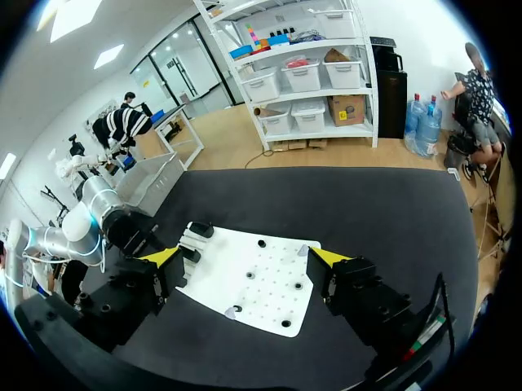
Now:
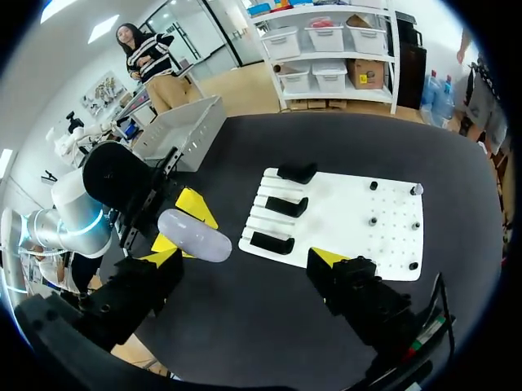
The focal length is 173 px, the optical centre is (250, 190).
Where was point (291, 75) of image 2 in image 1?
[271, 117]
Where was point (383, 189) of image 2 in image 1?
[273, 247]
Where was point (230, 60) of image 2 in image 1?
[224, 99]
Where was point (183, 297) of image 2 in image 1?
hidden
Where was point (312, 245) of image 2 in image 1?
[202, 286]
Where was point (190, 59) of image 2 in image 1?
[188, 94]
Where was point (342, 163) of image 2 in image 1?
[245, 221]
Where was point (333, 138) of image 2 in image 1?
[248, 196]
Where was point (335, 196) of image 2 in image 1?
[228, 250]
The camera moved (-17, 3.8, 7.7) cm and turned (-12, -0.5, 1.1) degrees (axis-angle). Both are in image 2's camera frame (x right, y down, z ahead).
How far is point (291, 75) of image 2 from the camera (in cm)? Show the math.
Same point in image 1: (271, 117)
Lens distortion: too large to triangulate
Depth by eye ~ 123.8 cm
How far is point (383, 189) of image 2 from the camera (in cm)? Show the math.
Same point in image 1: (273, 247)
Lens distortion: too large to triangulate
Depth by eye ~ 21.6 cm
